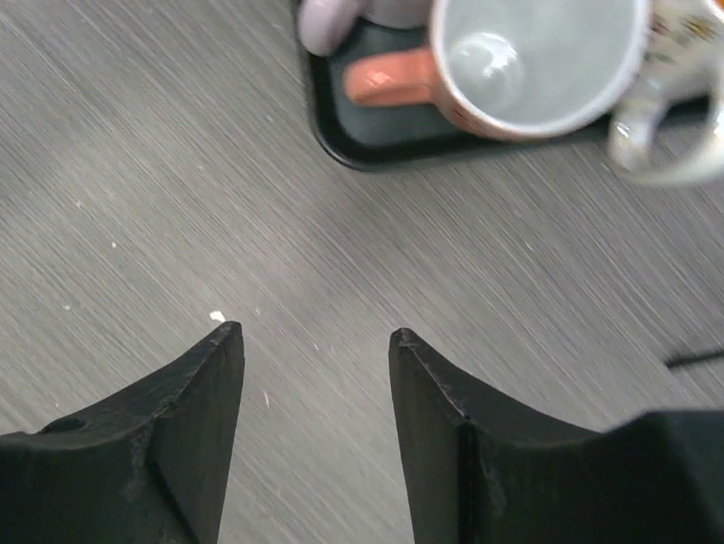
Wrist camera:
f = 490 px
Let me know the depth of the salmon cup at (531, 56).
Approx. 23.3 centimetres.
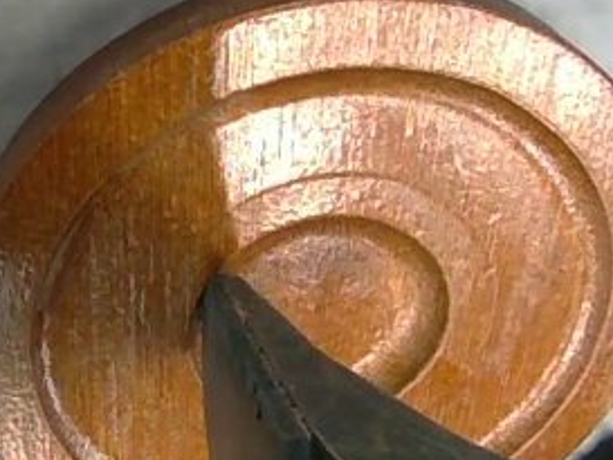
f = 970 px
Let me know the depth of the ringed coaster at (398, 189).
Approx. 14.3 centimetres.
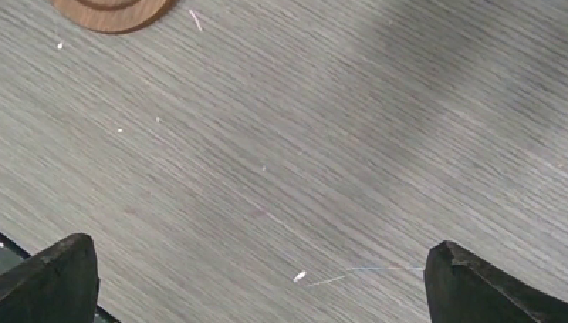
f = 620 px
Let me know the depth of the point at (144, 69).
Approx. 28.2 centimetres.
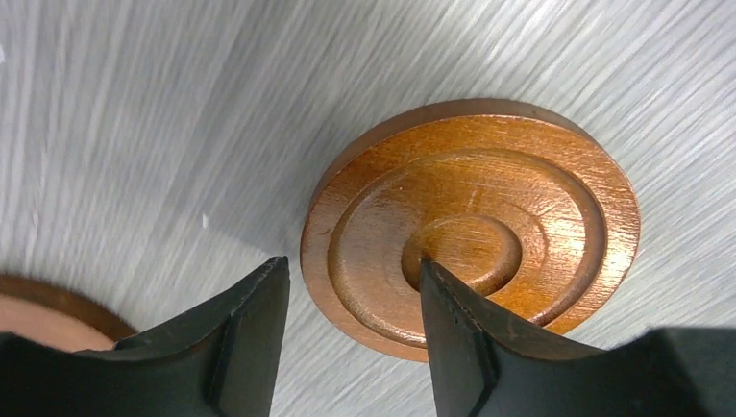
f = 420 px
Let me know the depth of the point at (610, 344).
Approx. 17.8 centimetres.
